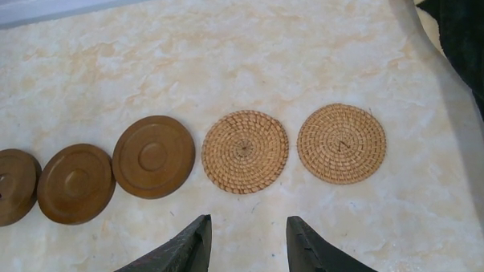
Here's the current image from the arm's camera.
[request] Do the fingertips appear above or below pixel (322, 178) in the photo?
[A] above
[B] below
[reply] [B]
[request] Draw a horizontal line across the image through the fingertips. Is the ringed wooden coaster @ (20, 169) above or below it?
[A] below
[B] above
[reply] [B]
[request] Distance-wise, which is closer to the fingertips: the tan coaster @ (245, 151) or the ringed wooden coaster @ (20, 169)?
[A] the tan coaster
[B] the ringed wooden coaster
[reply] [A]
